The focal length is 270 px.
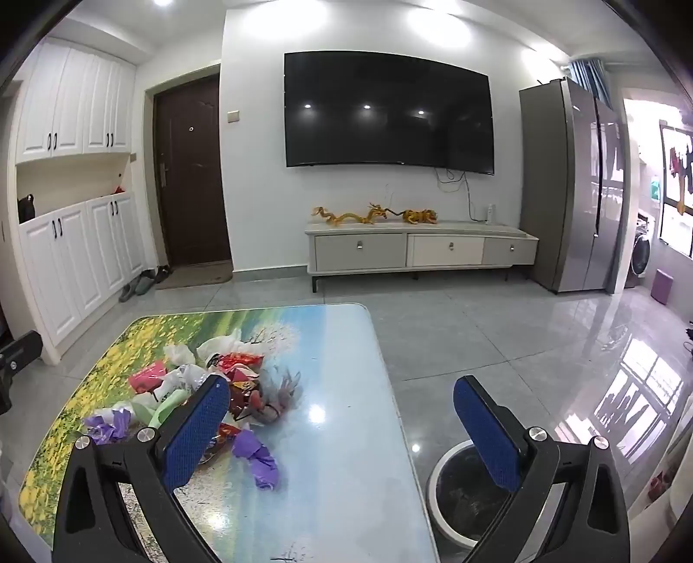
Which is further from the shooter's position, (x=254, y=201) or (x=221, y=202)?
(x=221, y=202)

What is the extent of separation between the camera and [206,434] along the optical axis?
8.1cm

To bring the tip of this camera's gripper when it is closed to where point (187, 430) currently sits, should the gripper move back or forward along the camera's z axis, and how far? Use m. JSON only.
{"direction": "back", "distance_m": 0.060}

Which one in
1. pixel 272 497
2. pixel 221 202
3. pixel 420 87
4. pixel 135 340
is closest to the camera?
pixel 272 497

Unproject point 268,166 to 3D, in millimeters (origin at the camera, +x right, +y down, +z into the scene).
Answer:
(-503, -928, 1606)

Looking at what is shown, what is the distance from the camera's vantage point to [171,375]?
0.984ft

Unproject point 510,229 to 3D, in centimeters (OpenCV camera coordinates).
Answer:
(136.4, -58.4, 178.8)

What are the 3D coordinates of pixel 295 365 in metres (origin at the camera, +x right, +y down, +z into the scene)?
(-0.071, 0.097, 0.395)

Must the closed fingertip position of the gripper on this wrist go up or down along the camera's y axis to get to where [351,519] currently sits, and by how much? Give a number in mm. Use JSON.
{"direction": "down", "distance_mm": 164}

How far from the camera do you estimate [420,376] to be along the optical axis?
1.003m

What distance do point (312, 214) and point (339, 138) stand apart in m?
0.552

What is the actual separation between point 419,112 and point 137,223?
2637 millimetres

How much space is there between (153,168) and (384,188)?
2252mm

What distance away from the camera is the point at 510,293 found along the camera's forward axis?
5.399ft

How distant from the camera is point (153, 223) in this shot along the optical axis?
6.763 ft

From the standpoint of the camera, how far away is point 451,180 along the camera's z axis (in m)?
1.743

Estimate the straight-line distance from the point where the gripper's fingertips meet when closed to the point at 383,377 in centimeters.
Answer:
25.1

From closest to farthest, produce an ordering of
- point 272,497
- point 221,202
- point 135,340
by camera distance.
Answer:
point 272,497
point 135,340
point 221,202

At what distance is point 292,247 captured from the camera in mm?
1890

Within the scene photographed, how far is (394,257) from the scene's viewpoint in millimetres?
1679

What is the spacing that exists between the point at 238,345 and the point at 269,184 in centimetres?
157.4

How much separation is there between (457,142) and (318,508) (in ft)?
6.875

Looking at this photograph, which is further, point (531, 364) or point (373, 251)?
point (373, 251)

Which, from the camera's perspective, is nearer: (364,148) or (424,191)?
(364,148)

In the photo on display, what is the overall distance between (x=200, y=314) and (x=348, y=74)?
1.743 metres

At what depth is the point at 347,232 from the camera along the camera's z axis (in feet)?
5.151

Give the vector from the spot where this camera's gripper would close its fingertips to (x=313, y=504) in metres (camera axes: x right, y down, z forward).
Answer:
(-0.029, 0.158, 0.072)
